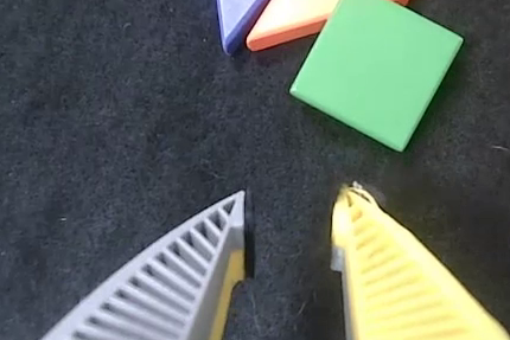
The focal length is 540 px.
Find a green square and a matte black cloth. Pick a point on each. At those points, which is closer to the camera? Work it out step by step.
Green square: at (377, 63), depth ≈ 14.5 cm
Matte black cloth: at (84, 116), depth ≈ 16.6 cm
Depths: 14.5 < 16.6
Closer to the camera: green square
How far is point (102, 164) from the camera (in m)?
0.162
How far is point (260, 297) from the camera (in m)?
0.148
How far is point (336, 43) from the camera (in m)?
0.146
